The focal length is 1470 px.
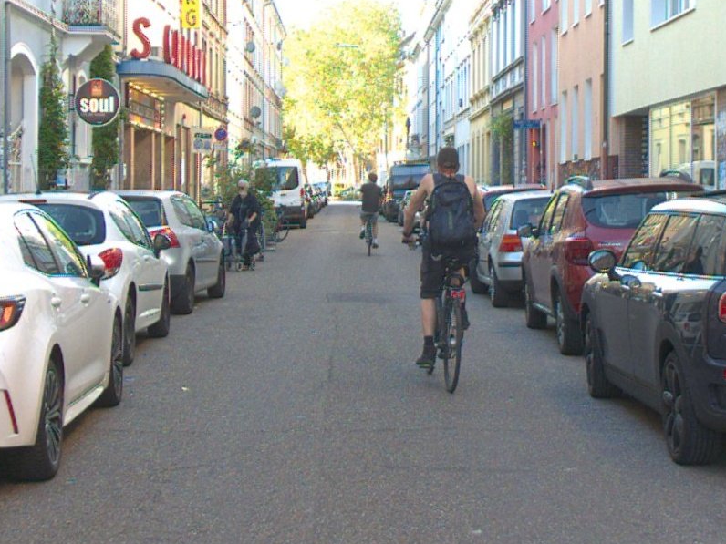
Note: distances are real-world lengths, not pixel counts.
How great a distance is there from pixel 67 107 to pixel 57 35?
238cm

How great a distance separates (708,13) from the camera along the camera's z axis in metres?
23.2

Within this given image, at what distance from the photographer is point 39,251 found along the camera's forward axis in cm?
806

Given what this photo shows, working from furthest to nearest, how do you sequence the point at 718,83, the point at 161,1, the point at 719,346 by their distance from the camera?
the point at 161,1 > the point at 718,83 > the point at 719,346

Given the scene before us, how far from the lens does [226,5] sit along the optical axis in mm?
71592

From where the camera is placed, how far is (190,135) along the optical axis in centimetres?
5647

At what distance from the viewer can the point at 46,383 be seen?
7.49 metres

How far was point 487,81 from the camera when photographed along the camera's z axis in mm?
61829

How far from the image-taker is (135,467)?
8292 mm

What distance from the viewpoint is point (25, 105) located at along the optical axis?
93.9 ft

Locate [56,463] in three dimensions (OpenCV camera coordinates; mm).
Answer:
(-1576, 933, 7672)

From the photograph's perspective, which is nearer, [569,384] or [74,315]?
[74,315]

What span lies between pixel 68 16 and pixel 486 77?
115 feet

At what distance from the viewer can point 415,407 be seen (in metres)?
10.3

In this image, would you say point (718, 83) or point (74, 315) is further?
point (718, 83)

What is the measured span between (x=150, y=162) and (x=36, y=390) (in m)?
37.9

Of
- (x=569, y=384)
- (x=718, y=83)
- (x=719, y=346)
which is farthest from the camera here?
(x=718, y=83)

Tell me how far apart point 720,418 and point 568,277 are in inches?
227

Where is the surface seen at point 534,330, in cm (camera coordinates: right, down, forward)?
(186, 60, 1593)

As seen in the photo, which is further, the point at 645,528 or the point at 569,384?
the point at 569,384

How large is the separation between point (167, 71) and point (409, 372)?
92.5 ft

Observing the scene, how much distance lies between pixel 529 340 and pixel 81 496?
26.5 feet

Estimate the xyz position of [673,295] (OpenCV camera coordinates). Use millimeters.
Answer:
(1812, 131, 8575)
